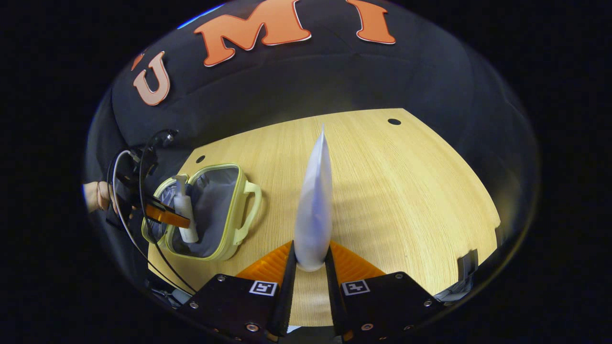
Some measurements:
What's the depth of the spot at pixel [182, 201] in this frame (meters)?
~0.272m
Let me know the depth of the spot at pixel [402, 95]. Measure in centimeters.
~49.5cm
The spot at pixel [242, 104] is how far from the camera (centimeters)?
~49.5cm
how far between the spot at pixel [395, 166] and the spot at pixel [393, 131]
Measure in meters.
~0.197m
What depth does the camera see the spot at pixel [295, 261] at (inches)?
~4.3in
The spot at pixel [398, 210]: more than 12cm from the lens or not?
yes
